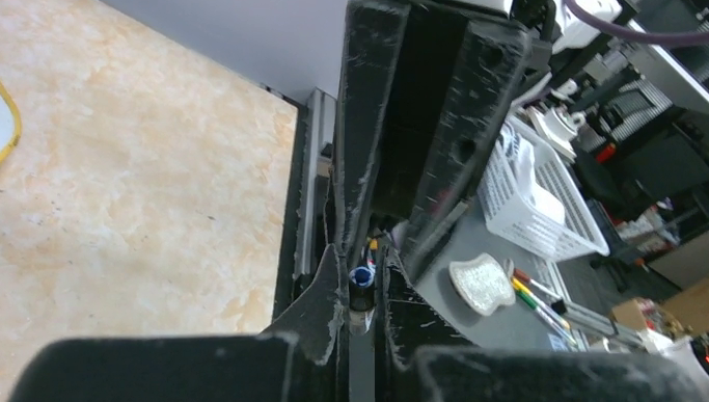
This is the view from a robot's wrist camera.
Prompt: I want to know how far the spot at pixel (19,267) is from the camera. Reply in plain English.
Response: I'd say 35.1 cm.

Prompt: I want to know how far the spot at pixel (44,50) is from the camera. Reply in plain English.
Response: I'd say 49.3 cm.

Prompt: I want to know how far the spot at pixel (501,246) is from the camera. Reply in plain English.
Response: I'd say 82.5 cm.

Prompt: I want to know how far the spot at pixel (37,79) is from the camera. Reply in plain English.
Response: I'd say 46.6 cm.

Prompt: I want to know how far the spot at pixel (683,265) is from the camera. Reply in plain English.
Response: I'd say 353.9 cm.

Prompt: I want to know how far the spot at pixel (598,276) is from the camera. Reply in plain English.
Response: I'd say 308.8 cm.

